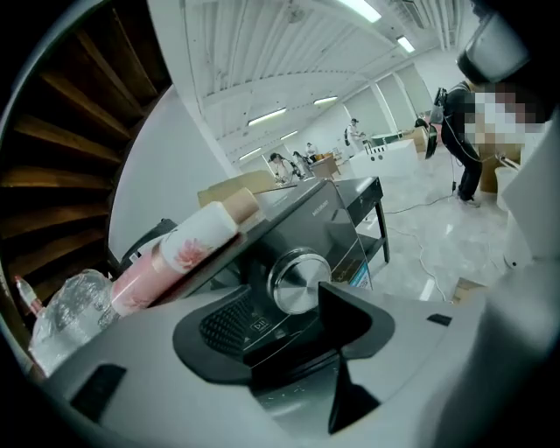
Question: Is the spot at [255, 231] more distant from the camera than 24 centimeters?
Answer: No.

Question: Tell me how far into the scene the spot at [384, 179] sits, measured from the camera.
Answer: Roughly 230.1 centimeters.

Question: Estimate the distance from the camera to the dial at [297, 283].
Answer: Roughly 11.8 centimeters.

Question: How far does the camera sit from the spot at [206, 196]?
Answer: Roughly 85.2 centimeters.

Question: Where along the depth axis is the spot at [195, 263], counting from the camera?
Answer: Roughly 12.4 centimeters.

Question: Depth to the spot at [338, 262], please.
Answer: Roughly 16.2 centimeters.

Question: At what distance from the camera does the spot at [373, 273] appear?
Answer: Roughly 107.7 centimeters.

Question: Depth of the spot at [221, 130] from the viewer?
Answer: Roughly 285.5 centimeters.

